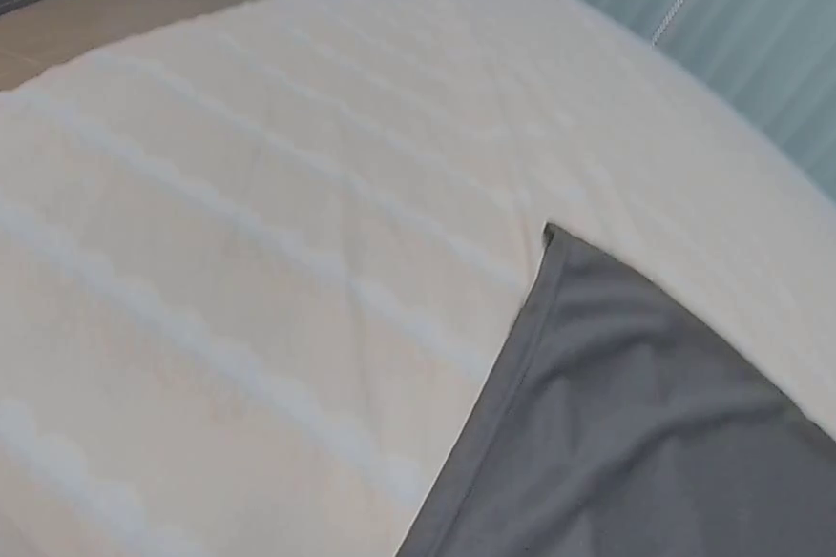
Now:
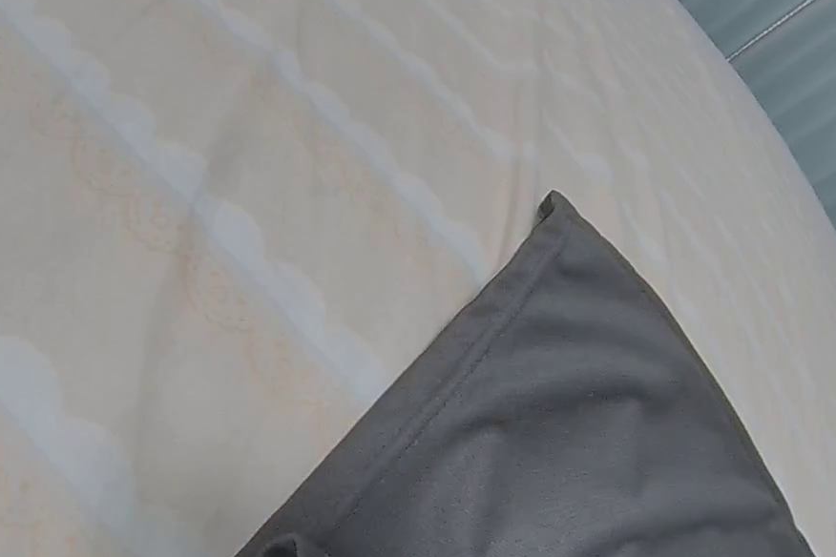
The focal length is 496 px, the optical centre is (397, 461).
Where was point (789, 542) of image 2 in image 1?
[805, 428]
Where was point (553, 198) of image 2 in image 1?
[550, 227]
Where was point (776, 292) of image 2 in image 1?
[744, 239]
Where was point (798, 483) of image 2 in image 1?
[803, 383]
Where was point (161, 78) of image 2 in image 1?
[289, 208]
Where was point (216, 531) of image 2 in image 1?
[426, 460]
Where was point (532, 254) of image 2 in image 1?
[549, 266]
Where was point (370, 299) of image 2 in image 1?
[464, 319]
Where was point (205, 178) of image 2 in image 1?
[345, 267]
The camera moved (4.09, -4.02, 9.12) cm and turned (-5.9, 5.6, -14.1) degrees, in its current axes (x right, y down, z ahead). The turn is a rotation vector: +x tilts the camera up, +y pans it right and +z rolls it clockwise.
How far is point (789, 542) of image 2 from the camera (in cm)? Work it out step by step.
Same point in image 1: (805, 428)
Lens distortion: too large to triangulate
Estimated depth ≈ 28.2 cm
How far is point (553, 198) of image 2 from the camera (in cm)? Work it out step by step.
Same point in image 1: (550, 227)
Lens distortion: too large to triangulate
Estimated depth ≈ 21.4 cm
